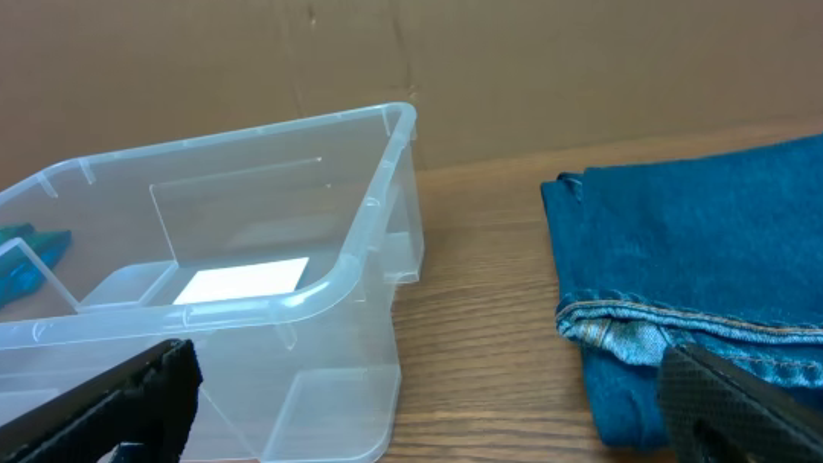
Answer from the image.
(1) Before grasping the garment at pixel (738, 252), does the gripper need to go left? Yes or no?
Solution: No.
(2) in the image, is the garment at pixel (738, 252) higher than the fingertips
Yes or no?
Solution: Yes.
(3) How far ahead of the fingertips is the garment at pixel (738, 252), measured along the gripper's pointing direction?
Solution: 0.20 m.
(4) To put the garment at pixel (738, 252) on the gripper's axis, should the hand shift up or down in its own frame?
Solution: Down.
